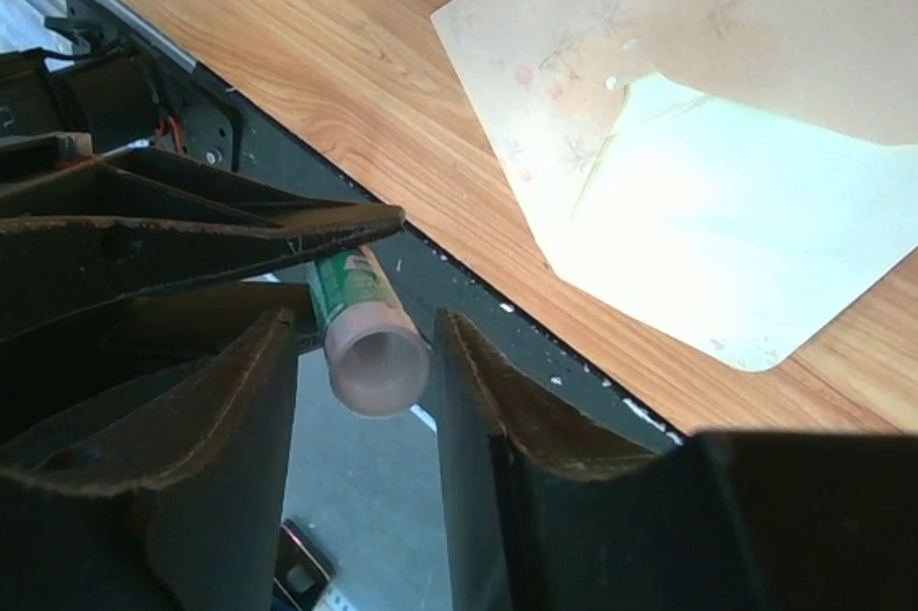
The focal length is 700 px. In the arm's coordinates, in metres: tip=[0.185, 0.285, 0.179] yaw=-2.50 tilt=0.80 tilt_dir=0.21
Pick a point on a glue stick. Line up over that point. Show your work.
Glue stick: at (372, 343)
Spot straight below the gripper: (666, 104)
Offset right in the image ≈ 0.016 m (measured in the arm's xy plane; from this camera angle, the point appears left of the landing spot)
Offset up in the image ≈ 0.007 m (measured in the arm's xy plane; from this camera angle, the point appears below the landing spot)
Image right, in the arm's axes = (cos(yaw), sin(yaw)) = (cos(-2.50), sin(-2.50)) = (-0.801, -0.598)
Image up, in the arm's axes = (-sin(yaw), cos(yaw)) = (0.598, -0.801)
Move = offset right × image right + offset up × image up = 0.016 × (-0.801, -0.598) + 0.007 × (0.598, -0.801) = (-0.009, -0.015) m
New position = tip + move = (0.185, 0.285) + (-0.009, -0.015) = (0.176, 0.270) m
Length of the move = √((-0.009)² + (-0.015)²) = 0.017 m
Already lined up (within 0.02 m)? 0.017 < 0.02, so yes
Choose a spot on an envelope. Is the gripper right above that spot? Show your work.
Envelope: at (697, 51)
Spot straight below the gripper: (666, 104)
Offset right in the image ≈ 0.007 m
Offset up in the image ≈ 0.021 m
Image right, in the arm's axes = (cos(yaw), sin(yaw)) = (cos(-2.50), sin(-2.50)) = (-0.801, -0.598)
Image up, in the arm's axes = (-sin(yaw), cos(yaw)) = (0.598, -0.801)
Move = offset right × image right + offset up × image up = 0.007 × (-0.801, -0.598) + 0.021 × (0.598, -0.801) = (0.007, -0.021) m
New position = tip + move = (0.185, 0.285) + (0.007, -0.021) = (0.192, 0.264) m
Length of the move = √(0.007² + (-0.021)²) = 0.022 m
Lined up (within 0.02 m)? 0.022 ≥ 0.02, so no
